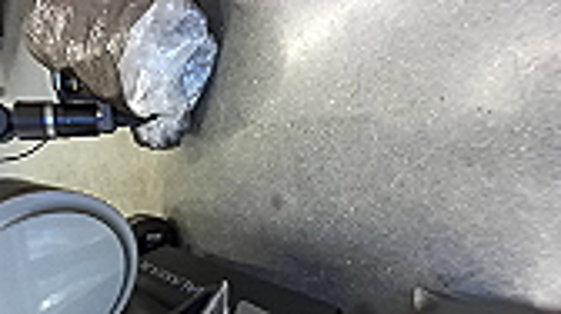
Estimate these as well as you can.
From where the picture was taken, pixel x=161, y=128 is about 514 mm away.
The distance between the lens and pixel x=232, y=75 is 488 mm.
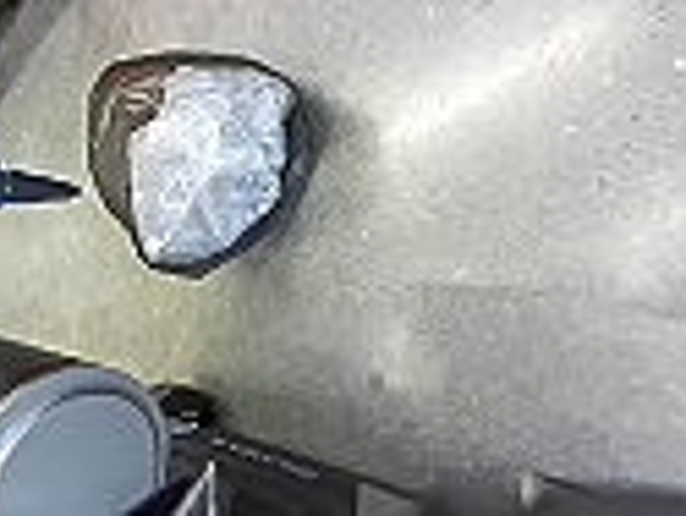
From where the picture was taken, pixel x=41, y=139 is about 1157 mm away.
The distance between the lens and pixel x=463, y=430 is 568 mm.
